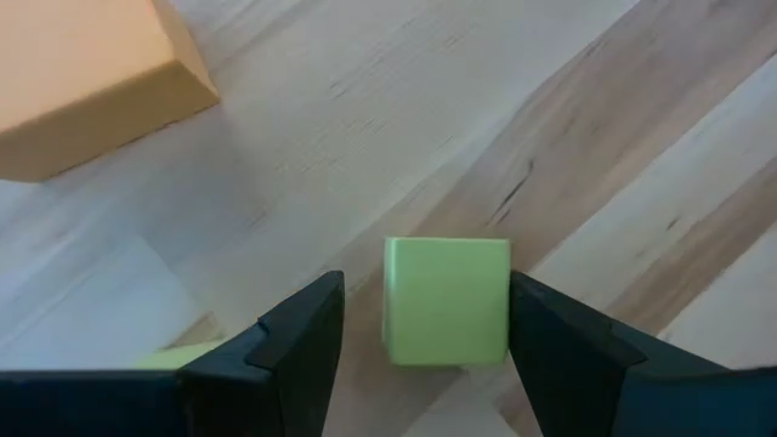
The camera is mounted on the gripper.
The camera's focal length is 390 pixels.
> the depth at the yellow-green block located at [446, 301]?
The camera is 9.6 cm from the yellow-green block located at [446, 301].
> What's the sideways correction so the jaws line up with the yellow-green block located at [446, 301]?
0.3 cm right, roughly.
